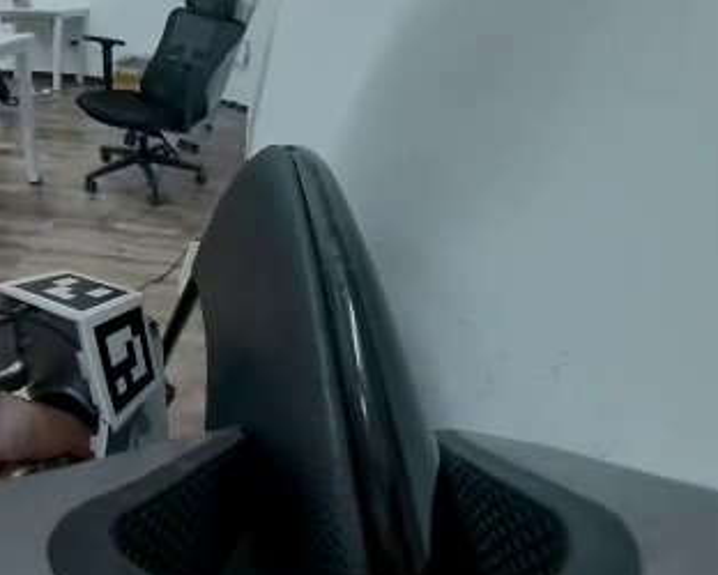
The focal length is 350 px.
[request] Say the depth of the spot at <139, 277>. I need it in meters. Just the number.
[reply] 1.198
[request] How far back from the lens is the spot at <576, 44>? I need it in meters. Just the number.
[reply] 0.112
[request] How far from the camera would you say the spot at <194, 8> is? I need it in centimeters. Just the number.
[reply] 143.5
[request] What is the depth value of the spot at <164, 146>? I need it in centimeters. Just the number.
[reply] 172.9
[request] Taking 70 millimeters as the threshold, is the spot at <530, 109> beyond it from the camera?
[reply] yes
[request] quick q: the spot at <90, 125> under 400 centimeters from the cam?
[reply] yes
